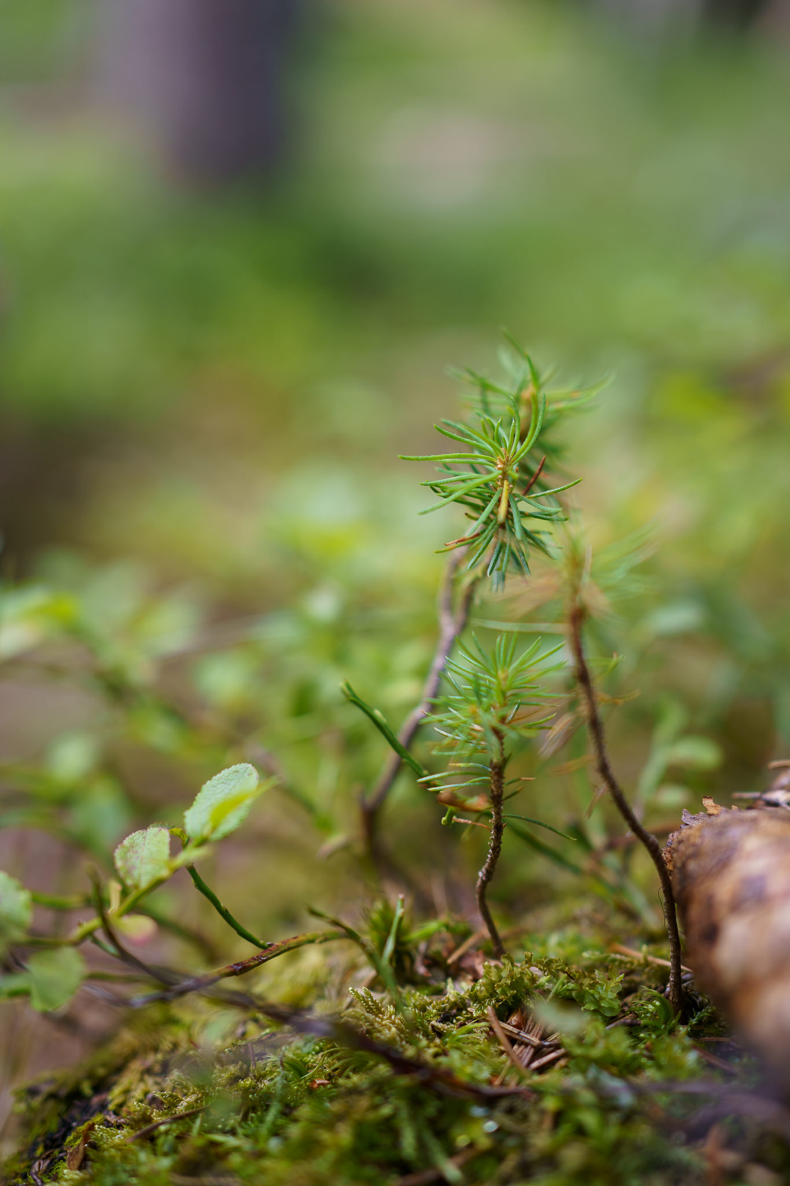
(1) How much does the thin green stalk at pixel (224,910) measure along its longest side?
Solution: approx. 1.8 cm
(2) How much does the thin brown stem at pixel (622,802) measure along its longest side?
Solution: approx. 6.5 cm
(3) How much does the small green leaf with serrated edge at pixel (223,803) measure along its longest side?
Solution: approx. 1.5 cm
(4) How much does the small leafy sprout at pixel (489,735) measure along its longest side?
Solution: approx. 5.1 cm
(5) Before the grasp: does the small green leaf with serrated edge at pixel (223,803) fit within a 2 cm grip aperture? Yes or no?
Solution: yes
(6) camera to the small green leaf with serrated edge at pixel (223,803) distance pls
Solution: approx. 16.1 cm
